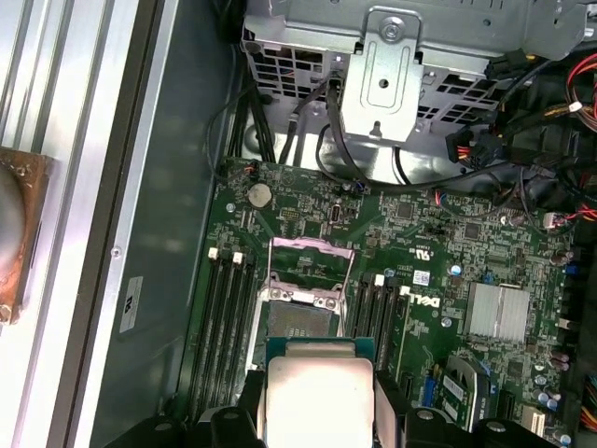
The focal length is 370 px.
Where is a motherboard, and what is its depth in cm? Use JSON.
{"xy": [310, 256], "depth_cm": 31.2}
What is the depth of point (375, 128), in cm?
23.4
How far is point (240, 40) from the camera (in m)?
0.265
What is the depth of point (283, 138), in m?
0.338
